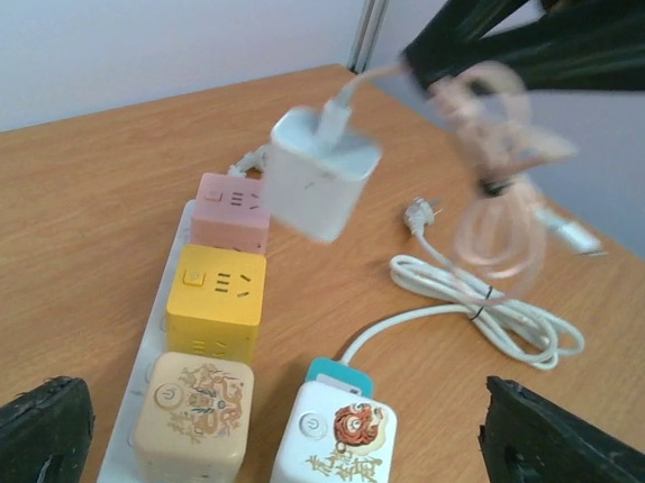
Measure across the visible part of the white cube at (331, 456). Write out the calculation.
Actual size ~ 5.5 cm
Edge pixels: (284, 440), (388, 476)
Size in pixels = sqrt((388 - 284)**2 + (476 - 440)**2) = 110 px
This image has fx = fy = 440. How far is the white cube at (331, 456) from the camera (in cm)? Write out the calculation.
Depth = focal length * actual size / size in pixels = 440 * 5.5 / 110 = 22.0 cm
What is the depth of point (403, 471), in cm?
31.1
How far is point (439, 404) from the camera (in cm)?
35.2
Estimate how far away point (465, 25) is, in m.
0.133
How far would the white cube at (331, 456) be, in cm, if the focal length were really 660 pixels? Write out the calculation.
Depth = focal length * actual size / size in pixels = 660 * 5.5 / 110 = 33.0 cm
